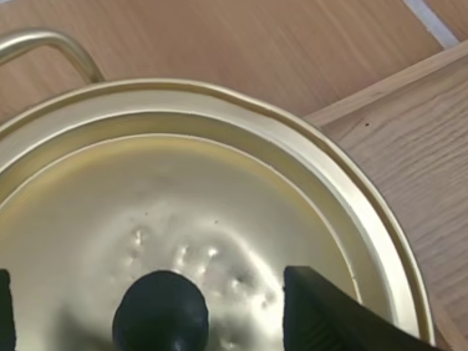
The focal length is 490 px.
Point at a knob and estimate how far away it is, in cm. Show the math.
Pixel: (159, 322)
Opposite edges: (119, 303), (206, 347)
Span in pixels = √((206 - 119)² + (347 - 303)²) = 97 px
Real span ≈ 2.5 cm
Distance from the camera = focal length · real span / span in pixels = 490 · 2.5 / 97 = 12.6 cm
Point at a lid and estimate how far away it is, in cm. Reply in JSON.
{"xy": [215, 199], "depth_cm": 16.4}
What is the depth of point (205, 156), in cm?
17.1
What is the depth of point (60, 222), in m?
0.16
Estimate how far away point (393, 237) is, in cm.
16.3
